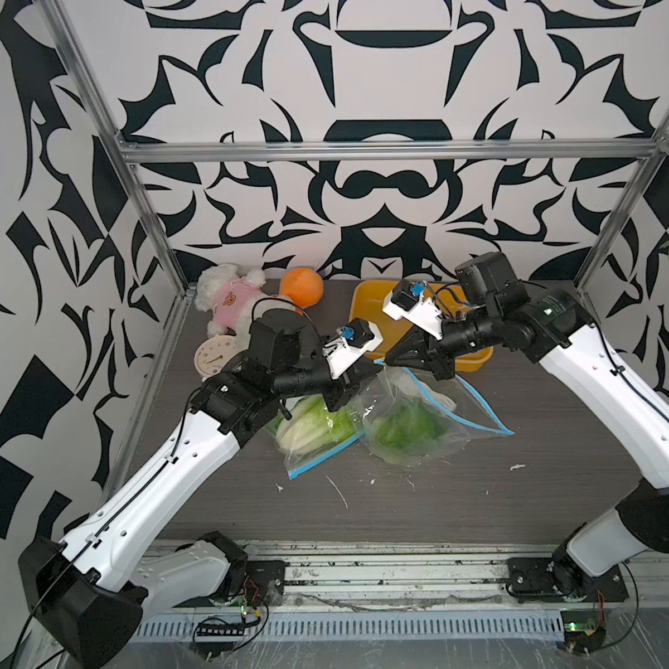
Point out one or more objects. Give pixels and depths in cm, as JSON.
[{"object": "orange plush toy", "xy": [303, 286], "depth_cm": 112.2}, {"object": "right green led board", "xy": [581, 628], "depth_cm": 71.2}]
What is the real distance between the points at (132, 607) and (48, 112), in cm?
81.5
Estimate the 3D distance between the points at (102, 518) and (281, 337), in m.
0.255
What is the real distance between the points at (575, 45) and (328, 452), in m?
0.925
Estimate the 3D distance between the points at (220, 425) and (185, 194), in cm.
76.7
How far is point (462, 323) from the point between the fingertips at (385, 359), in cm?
14.1
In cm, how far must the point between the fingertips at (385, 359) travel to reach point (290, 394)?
16.3
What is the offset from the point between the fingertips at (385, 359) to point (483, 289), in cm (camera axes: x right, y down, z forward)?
12.2, -10.1, -11.1
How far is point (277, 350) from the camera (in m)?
0.526
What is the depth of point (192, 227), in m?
1.113
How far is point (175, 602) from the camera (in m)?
0.549
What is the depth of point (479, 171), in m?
1.014
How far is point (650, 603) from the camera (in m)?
0.732
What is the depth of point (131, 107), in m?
0.891
